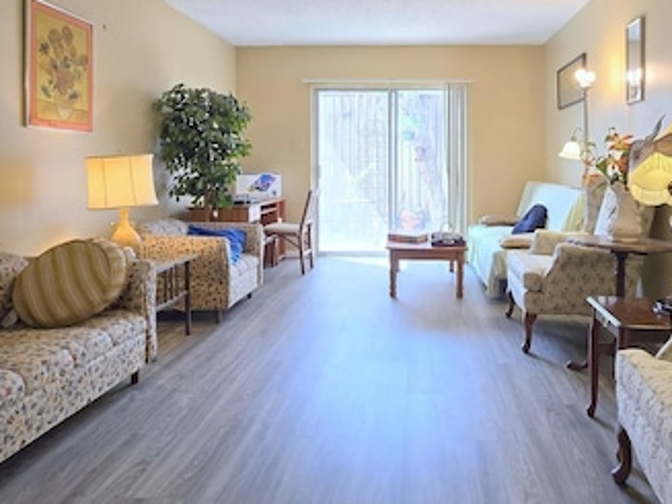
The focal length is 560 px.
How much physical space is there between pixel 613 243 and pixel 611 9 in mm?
2350

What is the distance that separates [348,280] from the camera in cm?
576

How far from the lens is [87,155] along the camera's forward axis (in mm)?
4081

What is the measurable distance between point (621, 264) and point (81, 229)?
3477 mm

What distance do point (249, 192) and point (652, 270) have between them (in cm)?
421

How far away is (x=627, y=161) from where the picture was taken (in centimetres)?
325

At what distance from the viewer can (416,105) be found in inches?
267

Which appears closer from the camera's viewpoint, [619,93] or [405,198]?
[619,93]

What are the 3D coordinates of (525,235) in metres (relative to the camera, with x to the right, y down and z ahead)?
(1.68, -0.16, 4.79)

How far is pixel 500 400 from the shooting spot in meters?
2.85

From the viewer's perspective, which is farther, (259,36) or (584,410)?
(259,36)

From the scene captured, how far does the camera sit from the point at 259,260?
513 cm

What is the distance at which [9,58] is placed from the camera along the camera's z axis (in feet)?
10.8

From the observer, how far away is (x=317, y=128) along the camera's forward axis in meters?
6.95

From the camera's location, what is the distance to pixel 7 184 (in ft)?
11.0

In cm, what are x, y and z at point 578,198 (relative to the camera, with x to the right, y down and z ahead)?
(201, -45, 440)

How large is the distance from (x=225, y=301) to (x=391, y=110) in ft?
11.7

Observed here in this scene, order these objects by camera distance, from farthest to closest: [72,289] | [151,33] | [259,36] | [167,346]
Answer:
[259,36] > [151,33] > [167,346] > [72,289]

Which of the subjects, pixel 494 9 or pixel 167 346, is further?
pixel 494 9

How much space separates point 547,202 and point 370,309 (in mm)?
2045

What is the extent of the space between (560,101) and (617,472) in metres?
4.62

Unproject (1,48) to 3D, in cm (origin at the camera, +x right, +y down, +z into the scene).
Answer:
(-183, -115, 322)

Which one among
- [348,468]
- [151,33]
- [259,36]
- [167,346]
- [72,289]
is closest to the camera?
[348,468]
